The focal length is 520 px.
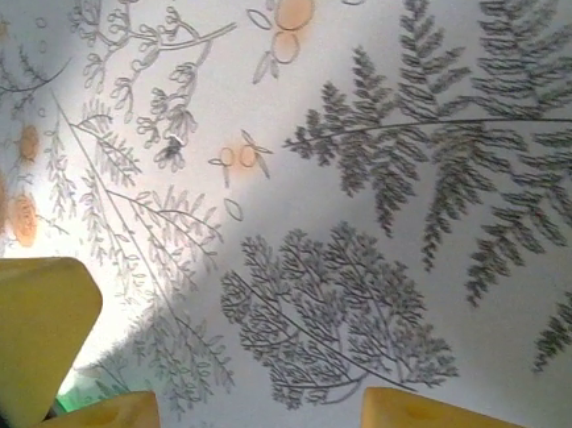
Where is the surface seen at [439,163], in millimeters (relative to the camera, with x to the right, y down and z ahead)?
(35, -11, 121)

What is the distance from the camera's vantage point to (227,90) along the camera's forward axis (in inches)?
6.34

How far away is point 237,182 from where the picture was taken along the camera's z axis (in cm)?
16.0

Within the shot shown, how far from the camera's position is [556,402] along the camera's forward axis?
0.354 ft

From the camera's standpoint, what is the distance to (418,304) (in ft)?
0.412

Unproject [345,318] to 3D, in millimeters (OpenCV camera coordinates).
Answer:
(16, 28, 138)

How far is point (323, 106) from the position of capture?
5.48 inches

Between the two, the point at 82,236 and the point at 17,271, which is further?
the point at 82,236

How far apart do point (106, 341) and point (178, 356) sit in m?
0.048

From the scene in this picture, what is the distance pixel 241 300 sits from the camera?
16.2 centimetres

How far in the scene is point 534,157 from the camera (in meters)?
0.108

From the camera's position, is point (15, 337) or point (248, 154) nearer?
point (15, 337)

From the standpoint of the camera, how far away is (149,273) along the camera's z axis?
19.2 cm

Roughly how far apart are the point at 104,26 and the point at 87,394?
15.9cm

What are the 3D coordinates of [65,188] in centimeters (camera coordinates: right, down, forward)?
(-10.0, -1.1, 22.8)

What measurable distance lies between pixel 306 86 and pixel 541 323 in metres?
0.082

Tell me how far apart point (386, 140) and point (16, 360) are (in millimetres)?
98

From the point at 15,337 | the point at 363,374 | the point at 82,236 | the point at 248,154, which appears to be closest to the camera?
the point at 15,337

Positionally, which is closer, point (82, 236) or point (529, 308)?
point (529, 308)

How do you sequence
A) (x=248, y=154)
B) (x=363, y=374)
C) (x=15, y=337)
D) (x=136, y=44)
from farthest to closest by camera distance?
(x=136, y=44) → (x=248, y=154) → (x=363, y=374) → (x=15, y=337)

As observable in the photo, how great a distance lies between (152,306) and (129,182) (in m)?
0.048

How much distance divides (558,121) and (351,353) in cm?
7.4

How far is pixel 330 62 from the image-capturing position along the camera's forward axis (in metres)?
0.137
